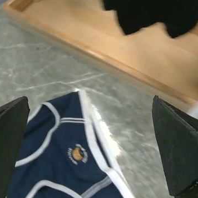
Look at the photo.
**Lateral offset, tool tip to the underwear seen at (71, 136)?**
0.046 m to the left.

**What advance is still needed to bring the fingertips level with the underwear seen at (71, 136)?**
0.112 m.

